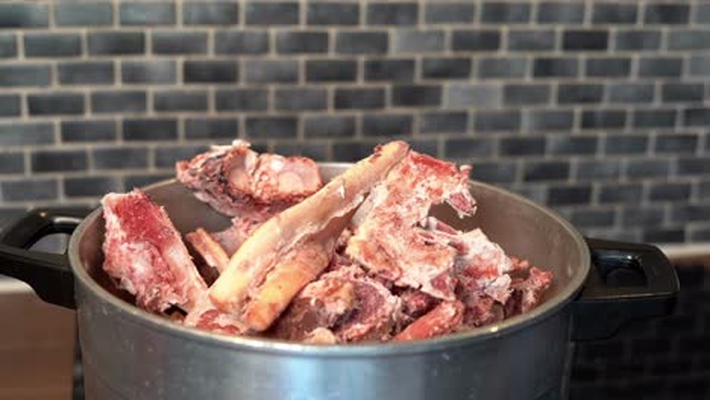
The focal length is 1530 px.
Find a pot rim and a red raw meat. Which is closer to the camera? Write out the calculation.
Pot rim: at (337, 349), depth: about 78.4 cm
Red raw meat: at (404, 220), depth: about 92.3 cm
Depths: 78.4 < 92.3
Answer: pot rim
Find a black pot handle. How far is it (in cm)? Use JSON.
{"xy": [622, 288], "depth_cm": 91.0}
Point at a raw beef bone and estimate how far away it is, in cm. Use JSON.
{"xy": [296, 244], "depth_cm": 90.2}
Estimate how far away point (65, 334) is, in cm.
122.6
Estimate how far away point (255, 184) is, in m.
0.985
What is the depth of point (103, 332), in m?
0.851
